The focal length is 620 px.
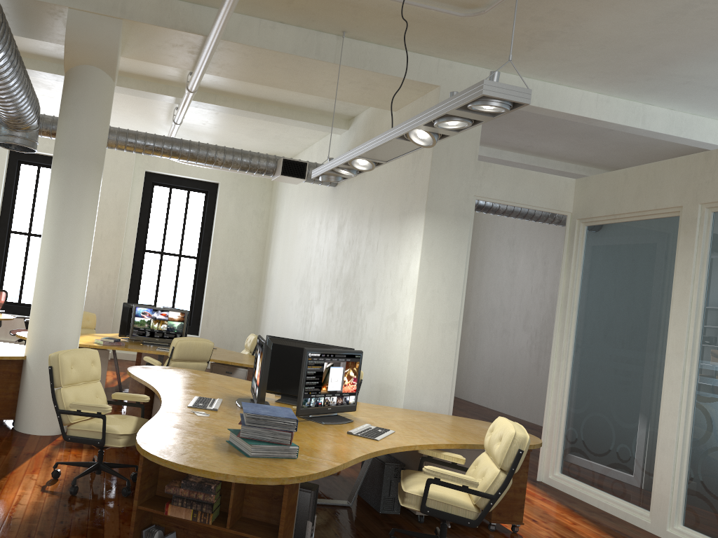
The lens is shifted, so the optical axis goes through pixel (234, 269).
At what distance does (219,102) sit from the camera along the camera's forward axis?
29.4 ft

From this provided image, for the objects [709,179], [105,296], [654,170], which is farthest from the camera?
[105,296]

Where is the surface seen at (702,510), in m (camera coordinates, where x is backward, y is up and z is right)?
(-5.17, -2.01, 3.89)

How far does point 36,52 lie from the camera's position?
8.19m

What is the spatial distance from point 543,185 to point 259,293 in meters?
7.23

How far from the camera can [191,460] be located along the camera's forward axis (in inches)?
126

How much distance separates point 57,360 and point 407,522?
3.02 metres

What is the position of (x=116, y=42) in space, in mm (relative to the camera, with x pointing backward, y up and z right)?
(-6112, 2230, -1160)

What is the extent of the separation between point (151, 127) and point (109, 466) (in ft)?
24.9

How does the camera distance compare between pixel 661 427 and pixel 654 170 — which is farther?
pixel 654 170

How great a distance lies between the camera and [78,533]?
391 cm

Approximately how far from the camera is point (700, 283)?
5428 millimetres

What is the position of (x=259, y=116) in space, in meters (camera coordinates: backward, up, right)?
(-9.24, 2.27, 0.36)

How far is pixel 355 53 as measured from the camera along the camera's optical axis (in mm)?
6521

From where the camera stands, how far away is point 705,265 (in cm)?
541

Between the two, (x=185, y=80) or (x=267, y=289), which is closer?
(x=185, y=80)

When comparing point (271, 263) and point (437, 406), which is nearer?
point (437, 406)

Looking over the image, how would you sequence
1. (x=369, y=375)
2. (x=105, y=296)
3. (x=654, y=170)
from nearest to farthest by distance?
(x=654, y=170), (x=369, y=375), (x=105, y=296)

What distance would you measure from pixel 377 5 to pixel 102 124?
2900 millimetres

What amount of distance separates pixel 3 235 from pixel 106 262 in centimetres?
215

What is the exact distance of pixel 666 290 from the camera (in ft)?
19.0

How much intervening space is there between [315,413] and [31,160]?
9836 millimetres

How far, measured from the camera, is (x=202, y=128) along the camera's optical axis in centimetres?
1091
